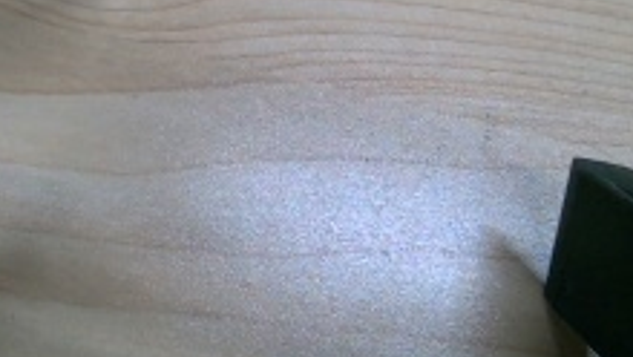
### Is distance camera to point column 156, row 269 smaller than 40mm?
no

### what is distance of point column 269, row 303 to the camera
In millimeters, please.
The depth is 67mm.

### What's the camera depth reading for point column 317, row 12, in millimeters?
The camera is 82mm from point column 317, row 12.

### Estimate the camera's range to point column 323, row 79. In millimeters, please.
Roughly 79mm from the viewpoint.

### Guess how far point column 372, row 162 is from the lens. In millimeters, please.
Looks like 75mm.

### Give the depth of point column 96, row 87 relative to the camera. In millimeters, please.
Approximately 73mm.

### Work out how far point column 317, row 12 is from point column 156, row 269. In millimeters, please.
Roughly 39mm.

